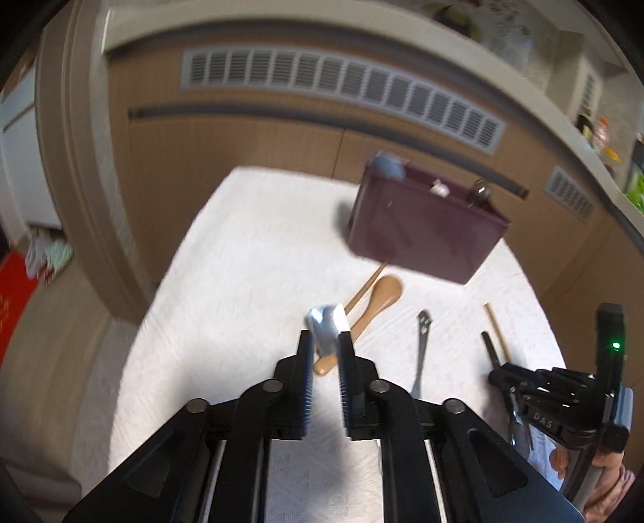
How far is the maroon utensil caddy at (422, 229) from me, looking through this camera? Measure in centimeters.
25.0 cm
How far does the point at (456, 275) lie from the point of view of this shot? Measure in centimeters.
28.7 cm
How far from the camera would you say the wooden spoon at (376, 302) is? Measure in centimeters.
24.0 cm
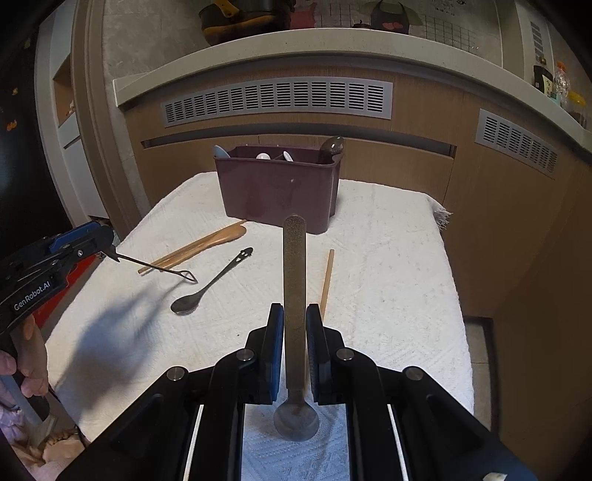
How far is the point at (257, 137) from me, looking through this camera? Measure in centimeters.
48.1 cm
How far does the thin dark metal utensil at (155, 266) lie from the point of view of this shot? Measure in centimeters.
28.8 cm
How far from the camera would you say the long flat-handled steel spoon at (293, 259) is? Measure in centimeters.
10.9 cm
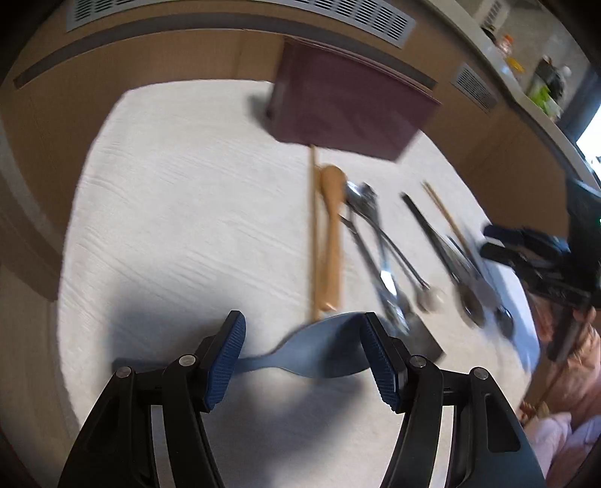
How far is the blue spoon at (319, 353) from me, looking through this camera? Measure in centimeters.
12.0 cm
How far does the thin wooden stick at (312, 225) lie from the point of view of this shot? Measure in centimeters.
17.3 cm
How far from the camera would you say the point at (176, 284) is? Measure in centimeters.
12.0 cm
